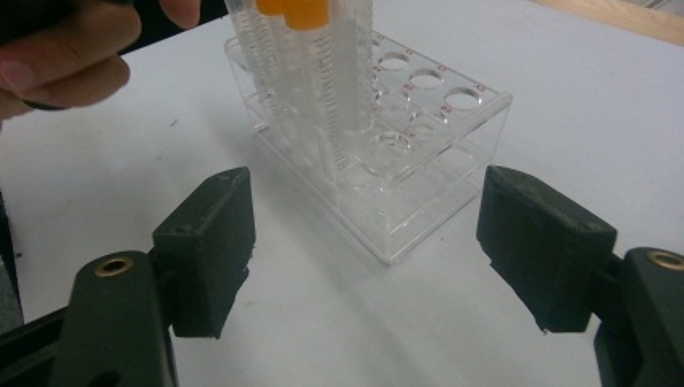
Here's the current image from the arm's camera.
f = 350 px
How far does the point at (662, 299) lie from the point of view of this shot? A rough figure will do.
The camera is 5 cm from the point at (662, 299).
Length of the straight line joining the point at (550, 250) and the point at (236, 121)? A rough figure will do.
Just about 26 cm.
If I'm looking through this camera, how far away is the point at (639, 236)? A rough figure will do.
19 cm or so.
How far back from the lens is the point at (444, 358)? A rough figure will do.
The depth is 16 cm.
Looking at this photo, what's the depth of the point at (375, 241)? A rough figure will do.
20 cm, roughly.
